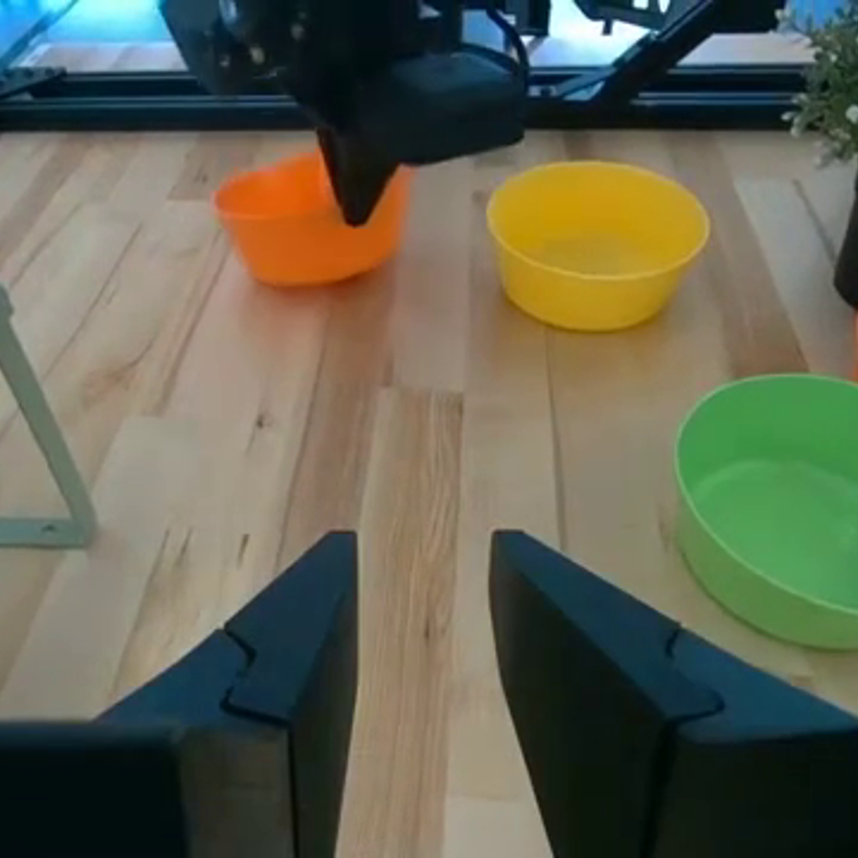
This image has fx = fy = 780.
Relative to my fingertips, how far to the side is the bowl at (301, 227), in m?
left 0.044 metres
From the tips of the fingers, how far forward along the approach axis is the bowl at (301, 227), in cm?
about 35.8 centimetres
